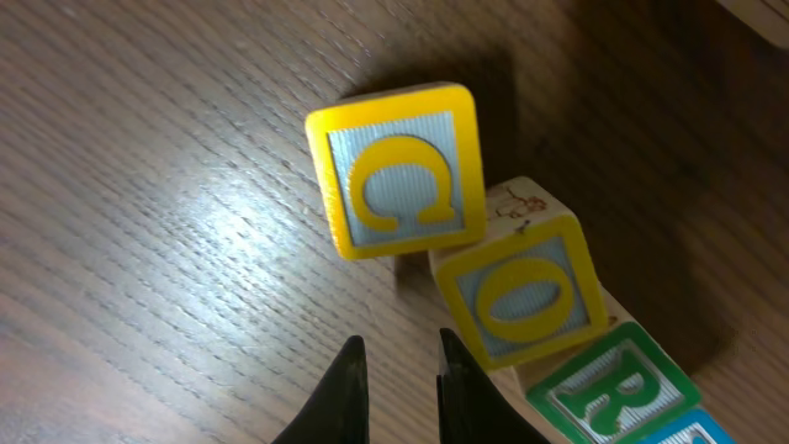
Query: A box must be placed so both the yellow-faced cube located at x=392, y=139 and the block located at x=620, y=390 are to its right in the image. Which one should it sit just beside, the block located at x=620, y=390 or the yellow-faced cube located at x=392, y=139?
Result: the yellow-faced cube
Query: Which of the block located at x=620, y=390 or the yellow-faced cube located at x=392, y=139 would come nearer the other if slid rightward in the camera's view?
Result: the yellow-faced cube
